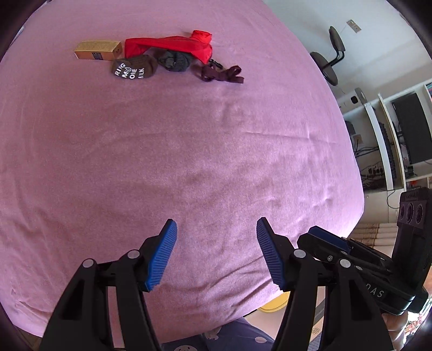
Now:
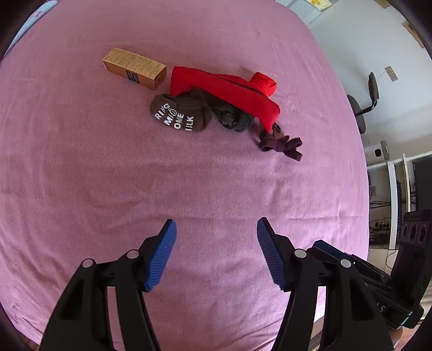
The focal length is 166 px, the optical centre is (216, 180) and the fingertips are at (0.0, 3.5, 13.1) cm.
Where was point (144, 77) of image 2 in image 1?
[105, 52]
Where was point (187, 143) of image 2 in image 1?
[141, 86]
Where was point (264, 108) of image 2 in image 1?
[196, 46]
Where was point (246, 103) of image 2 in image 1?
[179, 46]
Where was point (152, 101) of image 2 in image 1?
[112, 66]
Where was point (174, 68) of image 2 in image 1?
[126, 40]
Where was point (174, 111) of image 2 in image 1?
[129, 68]
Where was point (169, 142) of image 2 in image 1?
[127, 87]
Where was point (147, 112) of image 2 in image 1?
[109, 74]
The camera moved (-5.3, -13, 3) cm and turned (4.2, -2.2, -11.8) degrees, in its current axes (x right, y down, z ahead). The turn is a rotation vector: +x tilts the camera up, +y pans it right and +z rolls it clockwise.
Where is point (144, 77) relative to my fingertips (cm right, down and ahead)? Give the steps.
Same point in image 1: (105, 52)
Lens distortion: too large to triangulate
Depth: about 20.6 cm
Right of the camera: about -11.3 cm
Down from the camera: about -16.2 cm
Offset = (right, down, depth) - fingertips = (-11.3, -16.2, 20.6) - (0.0, 3.5, 13.1) = (-11.3, -19.7, 7.5) cm
Between the fingers? no
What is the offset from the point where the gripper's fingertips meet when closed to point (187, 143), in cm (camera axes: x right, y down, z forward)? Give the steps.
Same point in image 1: (141, 86)
Lens distortion: too large to triangulate
Depth: about 24.6 cm
Right of the camera: about -4.4 cm
Down from the camera: about -5.6 cm
Offset = (right, down, depth) - fingertips = (-4.4, -5.6, 24.6) - (0.0, 3.5, 13.1) = (-4.4, -9.1, 11.5) cm
Between the fingers? no
